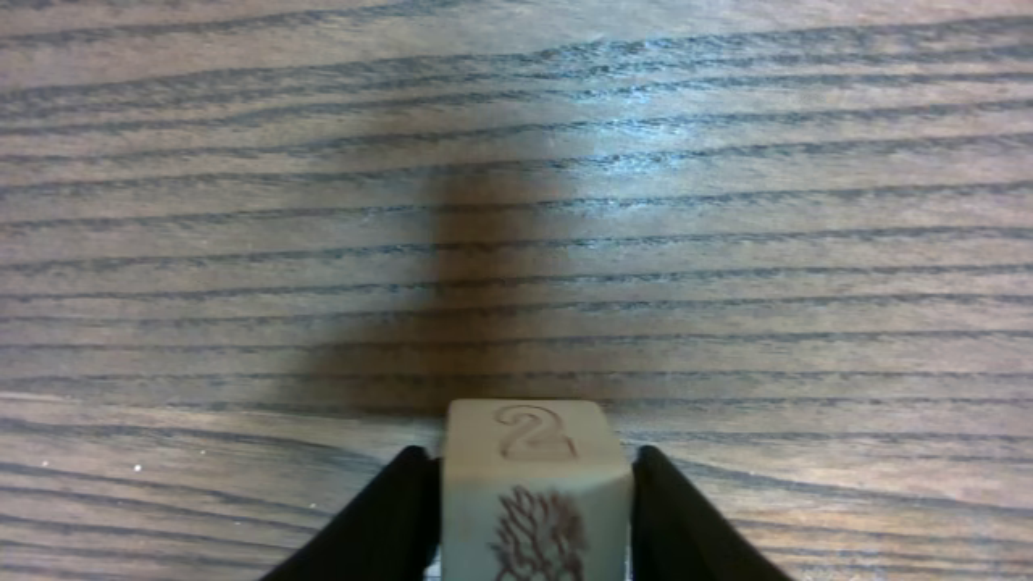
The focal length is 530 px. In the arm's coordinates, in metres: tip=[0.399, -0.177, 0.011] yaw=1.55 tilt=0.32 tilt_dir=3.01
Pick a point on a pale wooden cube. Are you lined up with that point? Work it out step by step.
Pale wooden cube: at (536, 481)
Going straight down, the gripper lands at: (512, 477)
Error right in the picture ≈ 0.004 m
Error up in the picture ≈ 0.006 m
Picture right, in the arm's axes = (cos(yaw), sin(yaw)) = (cos(1.55), sin(1.55)) = (0.021, 1.000)
Picture up, in the arm's axes = (-sin(yaw), cos(yaw)) = (-1.000, 0.021)
Move = error right · picture right + error up · picture up = 0.004 · (0.021, 1.000) + 0.006 · (-1.000, 0.021) = (-0.006, 0.004) m
Goal = tip + move = (0.399, -0.177) + (-0.006, 0.004) = (0.393, -0.173) m
Length of the move = √((-0.006)² + 0.004²) = 0.007 m
Lined up (within 0.02 m)? 0.007 < 0.02, so yes
